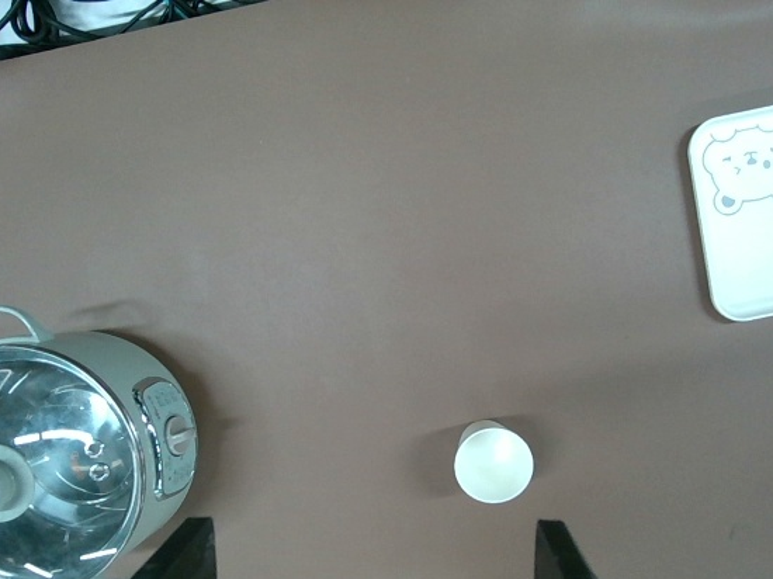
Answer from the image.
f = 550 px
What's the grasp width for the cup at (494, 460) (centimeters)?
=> 7.5
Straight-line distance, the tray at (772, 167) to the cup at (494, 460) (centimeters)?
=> 43.7
